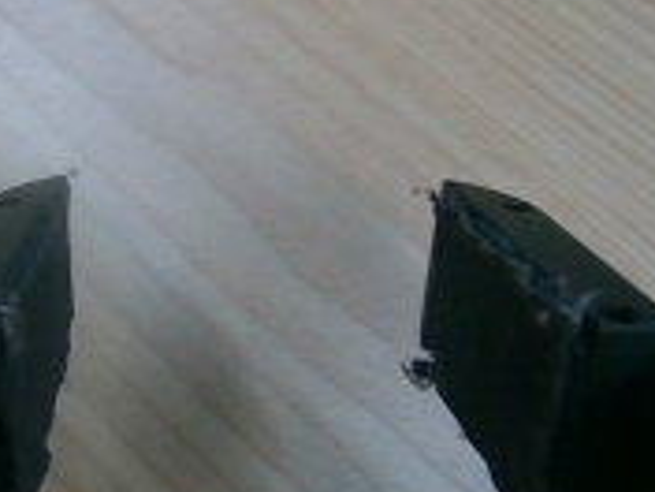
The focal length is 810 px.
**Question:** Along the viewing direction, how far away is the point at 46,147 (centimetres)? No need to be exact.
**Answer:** 14 centimetres

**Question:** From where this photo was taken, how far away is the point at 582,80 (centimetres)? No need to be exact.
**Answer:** 18 centimetres

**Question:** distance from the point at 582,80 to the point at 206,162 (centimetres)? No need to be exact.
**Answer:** 8 centimetres

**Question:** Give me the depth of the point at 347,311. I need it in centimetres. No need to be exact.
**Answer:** 15 centimetres

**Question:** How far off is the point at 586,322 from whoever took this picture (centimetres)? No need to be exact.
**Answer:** 8 centimetres

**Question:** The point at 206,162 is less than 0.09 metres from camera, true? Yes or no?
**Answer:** No

